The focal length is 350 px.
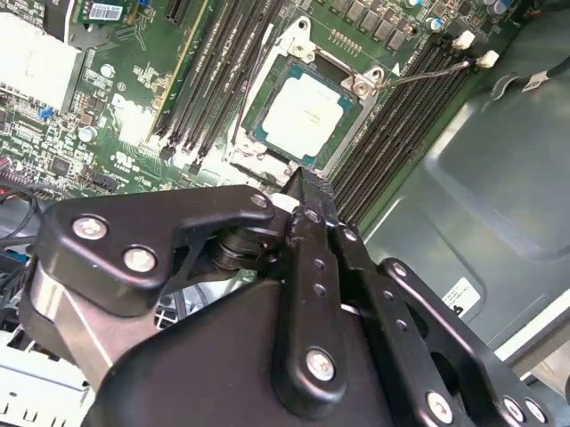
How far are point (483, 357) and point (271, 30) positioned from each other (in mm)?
202

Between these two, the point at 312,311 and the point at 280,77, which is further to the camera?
the point at 280,77

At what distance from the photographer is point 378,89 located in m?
0.231

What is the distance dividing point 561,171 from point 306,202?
0.116 meters

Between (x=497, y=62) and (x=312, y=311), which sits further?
(x=497, y=62)

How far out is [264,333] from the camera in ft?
0.246

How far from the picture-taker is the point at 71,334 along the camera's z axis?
68mm

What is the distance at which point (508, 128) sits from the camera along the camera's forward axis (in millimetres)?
199

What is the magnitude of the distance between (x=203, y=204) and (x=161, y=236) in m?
0.022

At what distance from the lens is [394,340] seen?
0.080 m

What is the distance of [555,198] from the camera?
0.152 m

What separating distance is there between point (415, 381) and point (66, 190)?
26.9cm

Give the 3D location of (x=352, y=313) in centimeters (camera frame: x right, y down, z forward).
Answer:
(1.9, 2.8, 9.6)

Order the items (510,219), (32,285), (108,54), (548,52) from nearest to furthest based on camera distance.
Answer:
1. (32,285)
2. (510,219)
3. (548,52)
4. (108,54)

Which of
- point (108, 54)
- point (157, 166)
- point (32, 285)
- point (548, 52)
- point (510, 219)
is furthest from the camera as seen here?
point (157, 166)

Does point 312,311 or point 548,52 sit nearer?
point 312,311

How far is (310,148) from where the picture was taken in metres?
0.242

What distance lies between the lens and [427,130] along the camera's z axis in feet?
0.803

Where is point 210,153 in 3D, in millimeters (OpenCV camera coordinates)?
(-51, -41, 249)

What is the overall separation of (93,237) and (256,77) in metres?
0.182

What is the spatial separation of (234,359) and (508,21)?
0.259 m

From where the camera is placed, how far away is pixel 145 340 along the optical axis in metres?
0.063

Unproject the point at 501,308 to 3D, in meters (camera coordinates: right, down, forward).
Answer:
(0.092, 0.041, 0.147)
